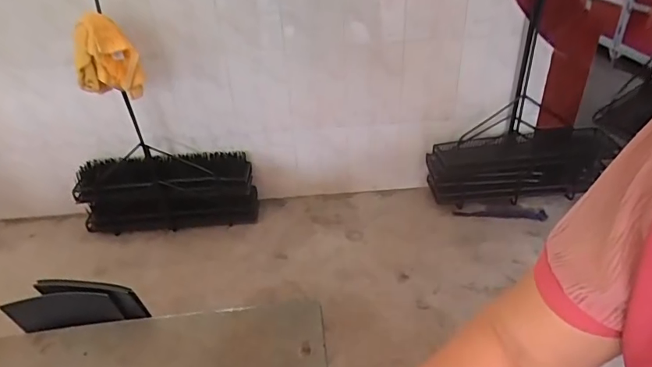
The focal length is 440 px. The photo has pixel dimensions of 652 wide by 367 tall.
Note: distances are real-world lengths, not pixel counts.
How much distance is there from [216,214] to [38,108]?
0.708 m

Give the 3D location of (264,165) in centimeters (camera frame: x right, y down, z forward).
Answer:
(-24.4, -7.3, 175.3)

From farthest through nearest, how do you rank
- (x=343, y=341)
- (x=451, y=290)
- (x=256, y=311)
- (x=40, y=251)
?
(x=40, y=251) → (x=451, y=290) → (x=343, y=341) → (x=256, y=311)

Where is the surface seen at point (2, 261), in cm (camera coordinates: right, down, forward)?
(-111.9, 27.1, 152.0)

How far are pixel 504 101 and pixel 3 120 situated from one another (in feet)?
6.555

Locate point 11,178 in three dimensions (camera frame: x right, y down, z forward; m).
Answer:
(-1.262, -0.020, 1.761)

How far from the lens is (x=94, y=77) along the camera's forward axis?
1163 millimetres

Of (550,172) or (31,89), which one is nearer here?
(31,89)

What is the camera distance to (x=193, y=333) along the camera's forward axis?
599 mm

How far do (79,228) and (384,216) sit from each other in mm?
1140

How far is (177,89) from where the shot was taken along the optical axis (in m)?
1.459

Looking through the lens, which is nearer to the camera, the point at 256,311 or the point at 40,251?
the point at 256,311

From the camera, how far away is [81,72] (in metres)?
1.145

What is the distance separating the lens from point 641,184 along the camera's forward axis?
252mm

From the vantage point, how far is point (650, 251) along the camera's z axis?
25.0 centimetres

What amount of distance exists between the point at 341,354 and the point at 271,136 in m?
0.834

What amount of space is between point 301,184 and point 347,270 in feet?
1.689

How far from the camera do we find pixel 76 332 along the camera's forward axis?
616 mm

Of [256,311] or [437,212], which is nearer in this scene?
[256,311]

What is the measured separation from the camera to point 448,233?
1.576m

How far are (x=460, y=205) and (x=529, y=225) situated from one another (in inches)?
10.14

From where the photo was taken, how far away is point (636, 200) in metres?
0.256

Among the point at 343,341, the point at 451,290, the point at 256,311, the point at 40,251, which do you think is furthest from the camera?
the point at 40,251
